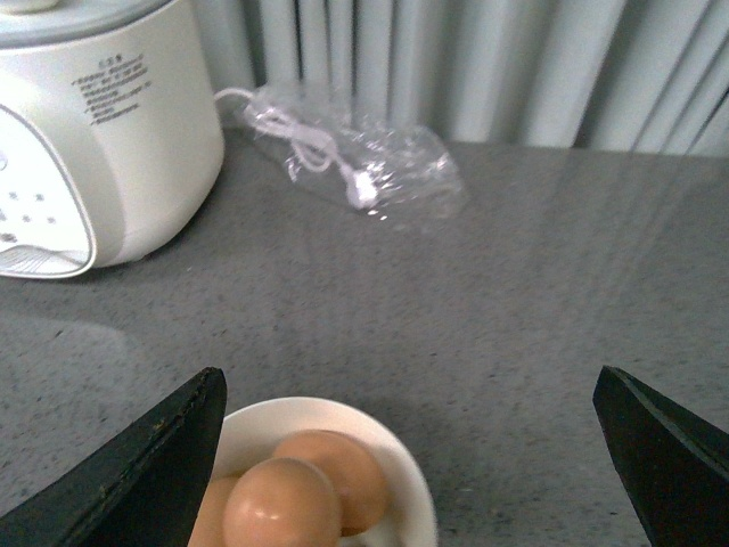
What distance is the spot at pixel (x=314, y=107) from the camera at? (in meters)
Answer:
0.473 m
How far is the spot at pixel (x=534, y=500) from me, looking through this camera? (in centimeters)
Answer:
23.7 cm
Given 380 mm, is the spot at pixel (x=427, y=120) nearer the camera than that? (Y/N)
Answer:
N
